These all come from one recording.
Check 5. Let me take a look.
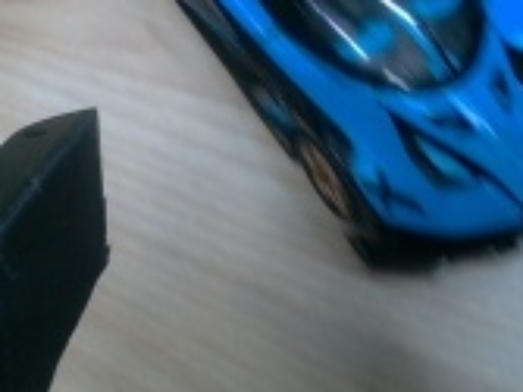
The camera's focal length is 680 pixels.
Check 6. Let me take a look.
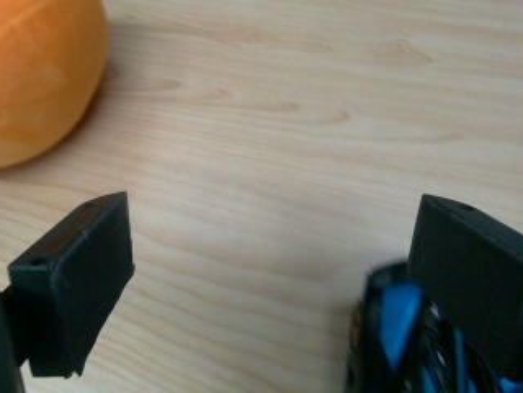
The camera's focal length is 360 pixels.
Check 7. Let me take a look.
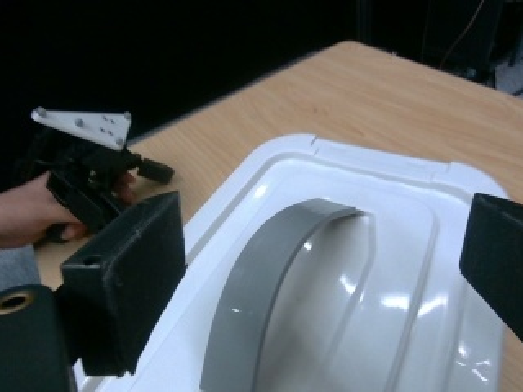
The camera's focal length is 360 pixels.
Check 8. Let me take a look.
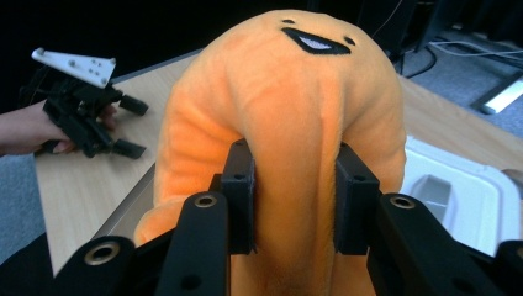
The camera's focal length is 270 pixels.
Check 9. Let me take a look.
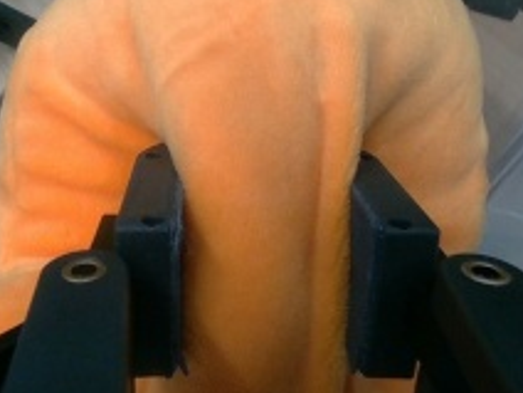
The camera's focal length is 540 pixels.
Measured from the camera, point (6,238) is 10.4cm away.
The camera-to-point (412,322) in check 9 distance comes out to 8.1cm.
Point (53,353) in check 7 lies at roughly 5.2cm from the camera.
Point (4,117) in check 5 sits 16.1cm from the camera.
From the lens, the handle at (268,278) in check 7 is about 13.3cm away.
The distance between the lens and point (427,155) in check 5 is 13.6cm.
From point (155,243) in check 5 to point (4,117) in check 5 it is 4.9cm.
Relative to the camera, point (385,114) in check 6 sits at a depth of 23.0cm.
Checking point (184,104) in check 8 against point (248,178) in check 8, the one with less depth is point (248,178) in check 8.
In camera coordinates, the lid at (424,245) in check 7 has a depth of 17.5cm.
